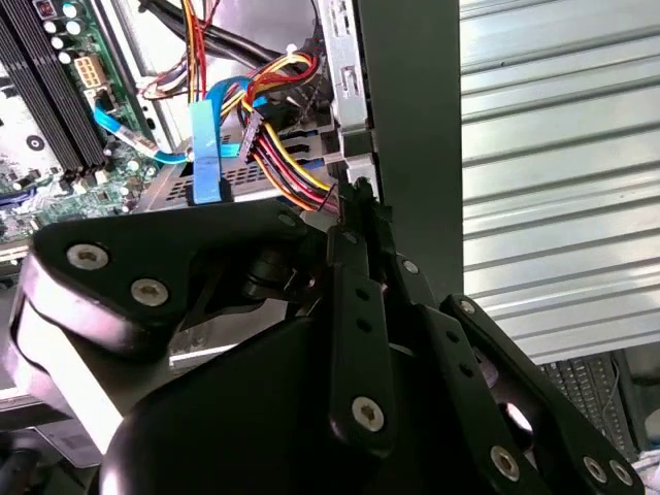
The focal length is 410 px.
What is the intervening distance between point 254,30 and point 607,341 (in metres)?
0.52

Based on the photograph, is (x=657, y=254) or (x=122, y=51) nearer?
(x=122, y=51)

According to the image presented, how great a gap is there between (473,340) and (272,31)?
267mm

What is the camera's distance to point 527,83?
331 mm

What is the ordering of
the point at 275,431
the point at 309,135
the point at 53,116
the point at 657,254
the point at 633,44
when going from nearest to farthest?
the point at 275,431, the point at 309,135, the point at 53,116, the point at 633,44, the point at 657,254

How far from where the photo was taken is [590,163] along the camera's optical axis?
37.4 centimetres

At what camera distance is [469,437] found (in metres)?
0.07

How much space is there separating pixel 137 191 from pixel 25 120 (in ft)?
0.29

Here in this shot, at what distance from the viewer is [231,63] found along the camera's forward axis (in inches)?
11.43

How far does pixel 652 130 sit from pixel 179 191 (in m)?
0.40

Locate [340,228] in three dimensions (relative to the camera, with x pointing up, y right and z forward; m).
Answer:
(0.005, 0.004, 0.125)

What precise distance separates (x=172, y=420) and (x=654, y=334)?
2.002 feet

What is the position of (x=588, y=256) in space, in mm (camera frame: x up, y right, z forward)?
(-12, 277, 431)

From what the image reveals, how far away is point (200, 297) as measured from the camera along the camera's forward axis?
0.10 meters

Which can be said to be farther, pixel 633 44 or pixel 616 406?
pixel 616 406

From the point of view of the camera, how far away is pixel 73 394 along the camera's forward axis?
0.222 ft

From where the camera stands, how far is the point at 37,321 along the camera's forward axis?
0.224ft

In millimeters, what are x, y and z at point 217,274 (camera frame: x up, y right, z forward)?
(-7, -27, 98)

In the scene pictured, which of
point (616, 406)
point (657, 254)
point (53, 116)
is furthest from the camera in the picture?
point (616, 406)

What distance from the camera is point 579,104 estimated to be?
0.34m

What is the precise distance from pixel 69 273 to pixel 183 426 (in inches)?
1.21

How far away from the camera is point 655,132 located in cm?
36.3

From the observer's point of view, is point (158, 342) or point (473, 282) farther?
point (473, 282)
